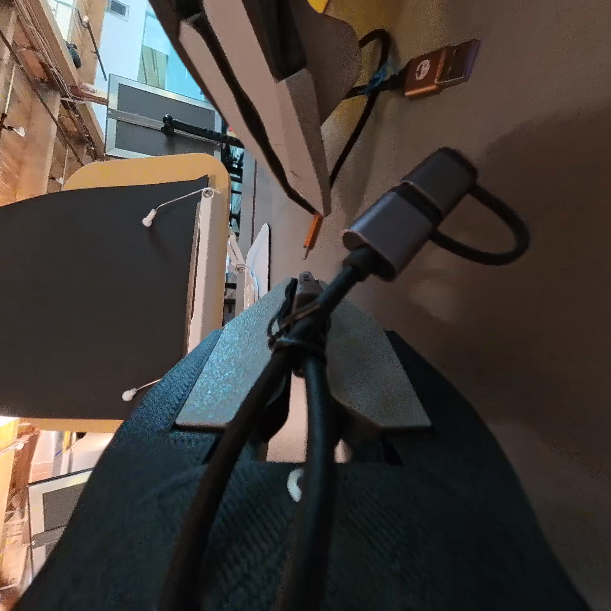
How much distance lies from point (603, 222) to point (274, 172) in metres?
0.129

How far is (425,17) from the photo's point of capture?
13.1 cm

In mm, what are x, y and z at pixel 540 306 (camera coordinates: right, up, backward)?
(73, 0, -79)

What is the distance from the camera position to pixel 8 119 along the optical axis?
12.019 ft

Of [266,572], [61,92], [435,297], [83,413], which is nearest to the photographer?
[266,572]

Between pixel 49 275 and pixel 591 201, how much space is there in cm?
48.2

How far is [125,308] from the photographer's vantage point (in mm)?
299

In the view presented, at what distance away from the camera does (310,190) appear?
13.2 cm

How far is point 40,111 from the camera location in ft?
13.840

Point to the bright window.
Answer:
(155,59)

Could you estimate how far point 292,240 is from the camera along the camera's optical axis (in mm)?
293

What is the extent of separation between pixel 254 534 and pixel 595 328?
95mm

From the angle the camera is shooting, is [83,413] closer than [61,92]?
Yes

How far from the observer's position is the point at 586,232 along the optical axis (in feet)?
0.234

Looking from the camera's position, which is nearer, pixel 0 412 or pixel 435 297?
pixel 435 297

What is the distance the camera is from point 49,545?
552 millimetres

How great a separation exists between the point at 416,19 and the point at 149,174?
1.091 ft

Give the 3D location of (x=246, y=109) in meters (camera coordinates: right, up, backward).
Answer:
(-0.029, 0.095, -0.124)
